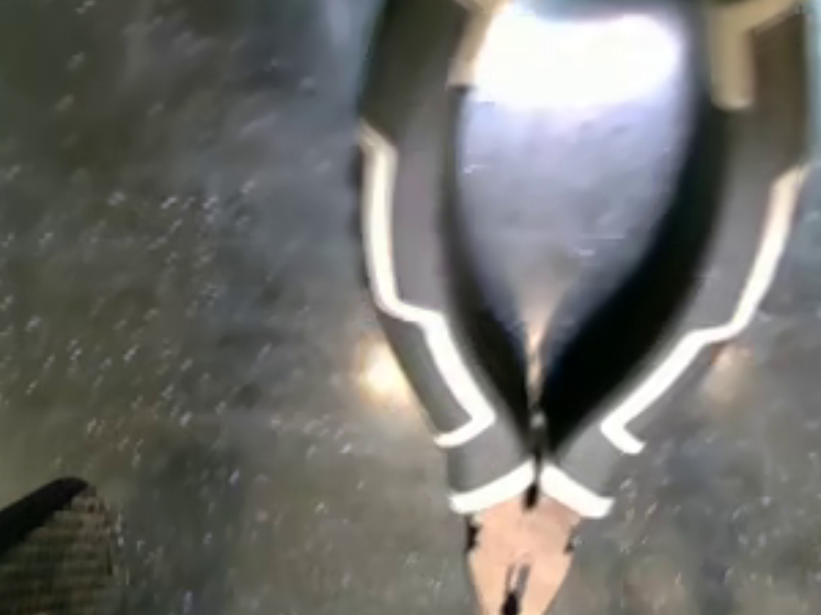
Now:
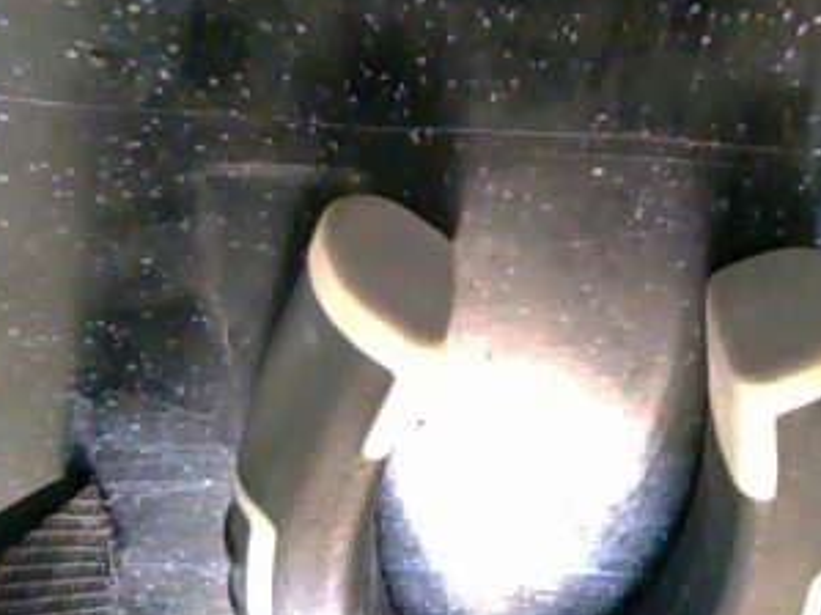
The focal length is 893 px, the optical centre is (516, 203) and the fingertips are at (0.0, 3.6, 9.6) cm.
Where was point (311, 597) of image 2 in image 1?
[416, 212]
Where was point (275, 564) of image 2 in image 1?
[395, 180]
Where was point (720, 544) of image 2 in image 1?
[714, 171]
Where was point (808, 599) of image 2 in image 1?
[776, 199]
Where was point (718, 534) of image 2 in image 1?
[712, 164]
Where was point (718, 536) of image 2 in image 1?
[712, 167]
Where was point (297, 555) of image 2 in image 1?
[409, 169]
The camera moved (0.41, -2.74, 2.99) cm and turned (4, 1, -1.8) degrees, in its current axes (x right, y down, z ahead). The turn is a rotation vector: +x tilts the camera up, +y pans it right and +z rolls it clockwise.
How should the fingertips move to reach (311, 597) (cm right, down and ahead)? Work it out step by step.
In image 1: (416, 212)
Lens distortion: small
Corrected for the turn = (416, 212) rotated by (-4, -1, 1.8) degrees = (399, 271)
Disparity in y = 271 − 597 = -326 px
Pixels from centre = 271 − 203 = 68 px
Depth = (focal length × move down − pixels from centre × move ahead) ÷ disparity = (893 × (-2.74) − 68 × 2.99) ÷ (-326) = (-2446.82 − 203.32) ÷ (-326) = -2650.14 ÷ (-326) = 8.1 cm
Right of the camera = (x − centre x) × depth ÷ focal length = (311 − 516) × 8.1 ÷ 893 = -1.9 cm
Down from the camera = (y − centre y) × depth ÷ focal length = (597 − 203) × 8.1 ÷ 893 = 3.6 cm
Offset = (right, down, depth) − fingertips = (-1.9, 3.6, 8.1) − (0.0, 3.6, 9.6) = (-1.9, 0.0, -1.5) cm
Is that point where the fingertips would close? yes
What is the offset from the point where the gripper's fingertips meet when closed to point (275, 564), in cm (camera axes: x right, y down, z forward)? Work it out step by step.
In image 1: (395, 180)
Lens distortion: small
Corrected for the turn = (395, 180) rotated by (-4, -1, 1.8) degrees = (379, 238)
Disparity in y = 238 − 564 = -326 px
Pixels from centre = 238 − 203 = 35 px
Depth = (focal length × move down − pixels from centre × move ahead) ÷ disparity = (893 × (-2.74) − 35 × 2.99) ÷ (-326) = (-2446.82 − 104.65) ÷ (-326) = -2551.47 ÷ (-326) = 7.8 cm
Right of the camera = (x − centre x) × depth ÷ focal length = (275 − 516) × 7.8 ÷ 893 = -2.1 cm
Down from the camera = (y − centre y) × depth ÷ focal length = (564 − 203) × 7.8 ÷ 893 = 3.2 cm
Offset = (right, down, depth) − fingertips = (-2.1, 3.2, 7.8) − (0.0, 3.6, 9.6) = (-2.1, -0.4, -1.8) cm
Is that point where the fingertips would close? maybe
